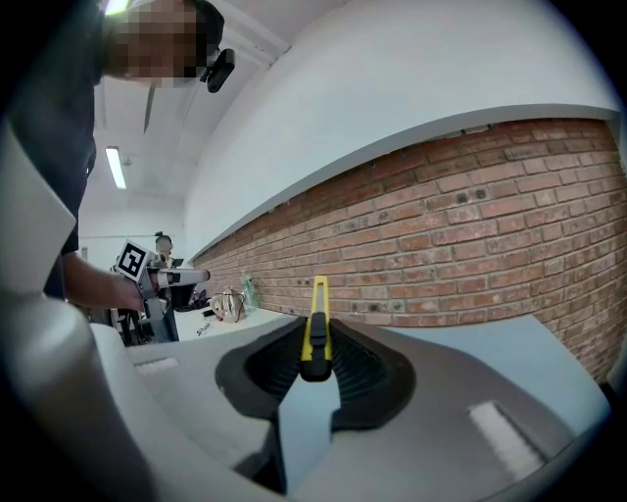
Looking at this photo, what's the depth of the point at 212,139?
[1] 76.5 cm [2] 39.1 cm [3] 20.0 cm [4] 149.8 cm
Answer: [4] 149.8 cm
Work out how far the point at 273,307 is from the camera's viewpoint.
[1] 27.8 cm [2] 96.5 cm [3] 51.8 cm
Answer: [2] 96.5 cm
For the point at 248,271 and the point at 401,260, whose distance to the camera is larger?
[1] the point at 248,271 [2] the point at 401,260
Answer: [1] the point at 248,271
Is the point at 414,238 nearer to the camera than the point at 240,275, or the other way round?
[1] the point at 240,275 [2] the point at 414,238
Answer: [2] the point at 414,238
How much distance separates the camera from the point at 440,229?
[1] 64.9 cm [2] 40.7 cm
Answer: [2] 40.7 cm
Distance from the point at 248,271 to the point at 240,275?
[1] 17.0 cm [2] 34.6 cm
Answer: [1] 17.0 cm
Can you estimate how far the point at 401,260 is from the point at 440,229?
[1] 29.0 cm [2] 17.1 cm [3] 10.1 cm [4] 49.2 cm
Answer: [2] 17.1 cm
